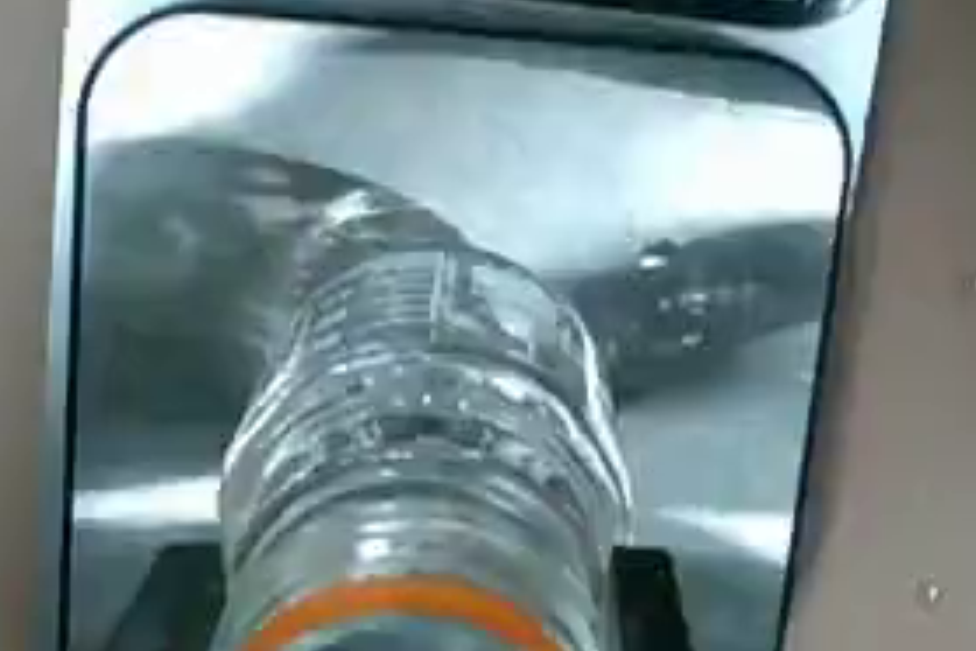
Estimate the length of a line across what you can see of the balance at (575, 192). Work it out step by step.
Physical size: about 14.8 cm
Opposite edges: (59, 157), (855, 211)
Apparent size = sqrt((855 - 59)^2 + (211 - 157)^2) = 798 px
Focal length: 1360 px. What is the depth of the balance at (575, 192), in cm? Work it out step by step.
Distance from the camera = focal length * physical size / apparent size = 1360 * 14.8 / 798 = 25.2 cm
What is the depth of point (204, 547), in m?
0.15
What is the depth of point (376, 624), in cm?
13.7
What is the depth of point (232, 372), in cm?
24.6
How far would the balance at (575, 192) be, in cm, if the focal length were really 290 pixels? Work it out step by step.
Distance from the camera = focal length * physical size / apparent size = 290 * 14.8 / 798 = 5.4 cm
